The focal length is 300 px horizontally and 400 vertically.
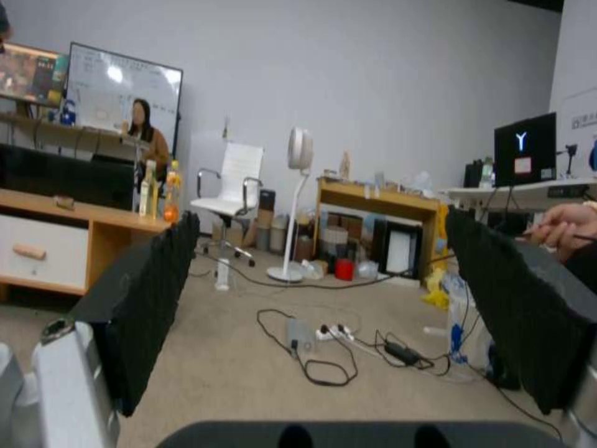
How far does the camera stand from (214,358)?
123.3cm

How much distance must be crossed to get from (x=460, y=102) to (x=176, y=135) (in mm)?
3977

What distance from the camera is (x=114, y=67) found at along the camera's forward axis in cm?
389.0

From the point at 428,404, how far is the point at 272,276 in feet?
5.024

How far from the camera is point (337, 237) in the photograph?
3.271m

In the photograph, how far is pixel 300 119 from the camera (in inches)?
164.02

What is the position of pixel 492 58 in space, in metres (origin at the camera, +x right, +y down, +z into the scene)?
(2.758, -1.754, 4.360)

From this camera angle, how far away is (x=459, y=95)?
4.331 meters

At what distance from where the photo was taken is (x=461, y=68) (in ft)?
14.190

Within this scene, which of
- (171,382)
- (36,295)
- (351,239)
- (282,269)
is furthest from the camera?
(351,239)

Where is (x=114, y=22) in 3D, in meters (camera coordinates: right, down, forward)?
(-2.485, -1.976, 4.014)

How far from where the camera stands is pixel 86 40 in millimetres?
3999

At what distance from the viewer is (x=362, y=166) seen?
4241 mm

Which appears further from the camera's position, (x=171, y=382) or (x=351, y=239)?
(x=351, y=239)

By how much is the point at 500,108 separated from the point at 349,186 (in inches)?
108.83

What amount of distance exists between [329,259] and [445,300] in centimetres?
114.4

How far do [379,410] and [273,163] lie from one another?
3.319 m

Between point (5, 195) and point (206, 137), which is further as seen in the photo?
point (206, 137)

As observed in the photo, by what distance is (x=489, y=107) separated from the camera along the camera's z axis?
436.6cm

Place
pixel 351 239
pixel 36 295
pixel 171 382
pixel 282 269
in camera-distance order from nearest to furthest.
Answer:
1. pixel 171 382
2. pixel 36 295
3. pixel 282 269
4. pixel 351 239

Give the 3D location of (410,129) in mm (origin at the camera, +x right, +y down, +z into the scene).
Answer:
(1550, -969, 4273)

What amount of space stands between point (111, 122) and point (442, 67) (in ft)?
13.563
